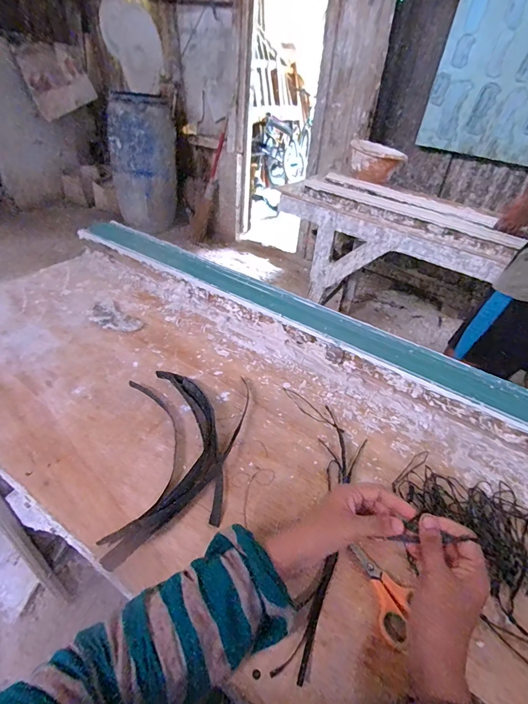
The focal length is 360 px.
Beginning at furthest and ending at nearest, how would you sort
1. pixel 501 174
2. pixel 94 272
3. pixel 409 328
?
pixel 409 328, pixel 501 174, pixel 94 272

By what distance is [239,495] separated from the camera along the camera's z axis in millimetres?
482

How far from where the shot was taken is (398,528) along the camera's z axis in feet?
1.17

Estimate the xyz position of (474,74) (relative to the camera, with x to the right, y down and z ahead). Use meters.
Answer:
(1.048, -1.384, 1.811)

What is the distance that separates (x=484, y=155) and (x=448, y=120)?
0.27 metres

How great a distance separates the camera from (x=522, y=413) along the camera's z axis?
580 mm

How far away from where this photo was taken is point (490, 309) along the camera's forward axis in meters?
1.10

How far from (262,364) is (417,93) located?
216.0cm

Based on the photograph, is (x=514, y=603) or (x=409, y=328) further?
(x=409, y=328)

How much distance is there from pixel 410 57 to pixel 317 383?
7.252 feet

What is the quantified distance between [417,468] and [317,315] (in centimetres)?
34.7

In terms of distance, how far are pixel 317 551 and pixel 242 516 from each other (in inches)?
4.92

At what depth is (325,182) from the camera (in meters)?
1.54

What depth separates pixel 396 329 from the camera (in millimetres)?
2347

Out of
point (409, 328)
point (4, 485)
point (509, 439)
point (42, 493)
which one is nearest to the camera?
point (42, 493)

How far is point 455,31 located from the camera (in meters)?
1.77

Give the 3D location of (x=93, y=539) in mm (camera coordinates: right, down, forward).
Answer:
(-194, 214, 415)

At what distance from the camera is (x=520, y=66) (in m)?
1.72

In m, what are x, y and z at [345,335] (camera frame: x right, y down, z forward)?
(0.159, -0.032, 0.709)

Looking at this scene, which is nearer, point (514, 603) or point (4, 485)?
point (514, 603)

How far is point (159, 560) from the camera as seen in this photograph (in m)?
0.41

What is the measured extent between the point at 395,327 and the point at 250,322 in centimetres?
182.1

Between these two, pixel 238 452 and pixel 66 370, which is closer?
pixel 238 452
